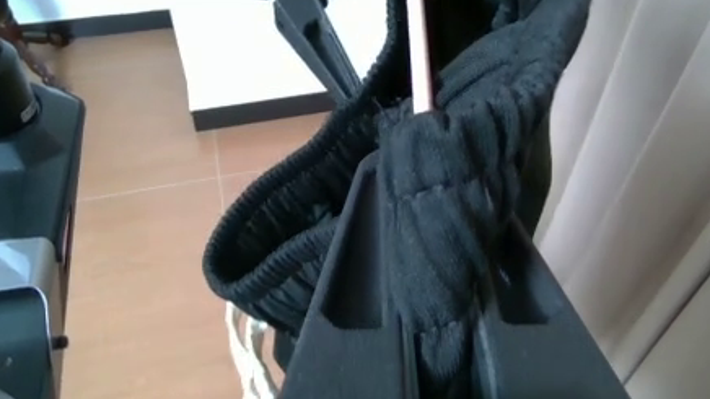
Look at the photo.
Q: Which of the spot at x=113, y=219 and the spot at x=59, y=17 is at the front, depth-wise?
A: spot at x=113, y=219
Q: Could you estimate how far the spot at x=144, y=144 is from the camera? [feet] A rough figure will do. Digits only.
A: 6
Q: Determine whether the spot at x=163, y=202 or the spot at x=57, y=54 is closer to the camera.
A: spot at x=163, y=202
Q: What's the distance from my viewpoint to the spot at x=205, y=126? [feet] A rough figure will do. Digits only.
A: 6
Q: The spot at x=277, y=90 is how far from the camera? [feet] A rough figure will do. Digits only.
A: 6
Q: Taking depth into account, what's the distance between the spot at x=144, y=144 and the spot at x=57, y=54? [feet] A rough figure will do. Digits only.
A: 2
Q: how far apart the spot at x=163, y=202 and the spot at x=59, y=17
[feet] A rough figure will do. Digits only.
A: 3
